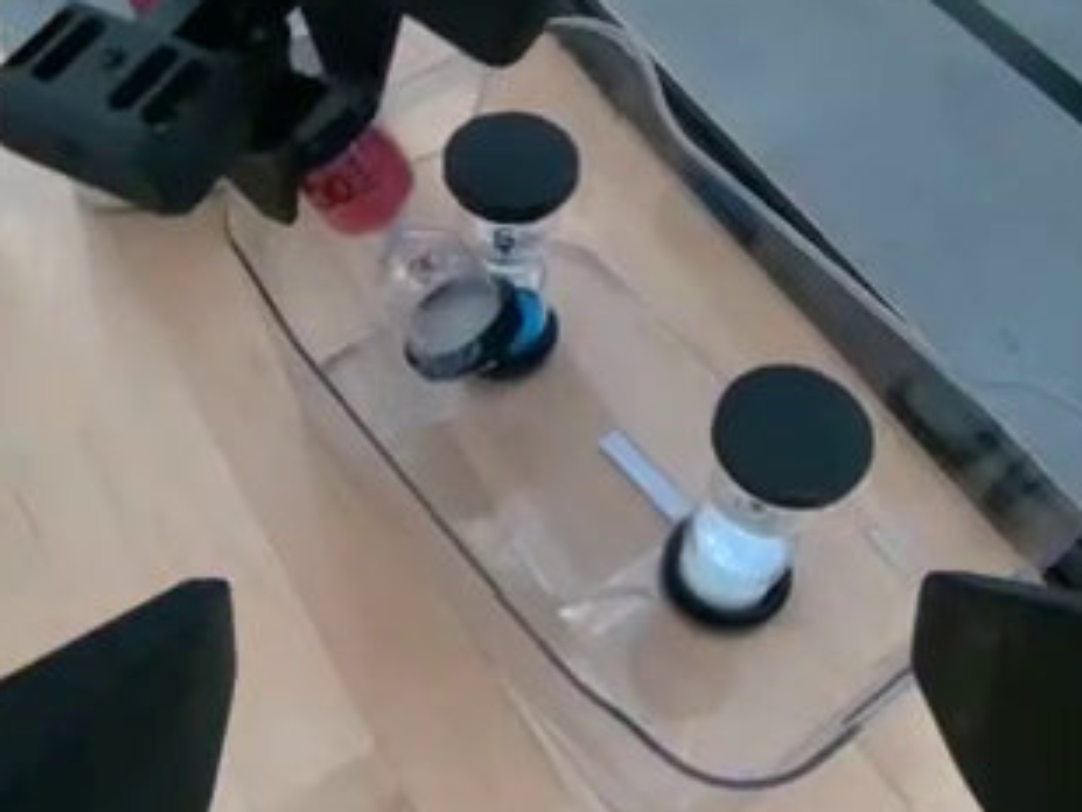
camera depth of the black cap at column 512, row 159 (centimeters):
38.5
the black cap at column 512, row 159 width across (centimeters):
4.5
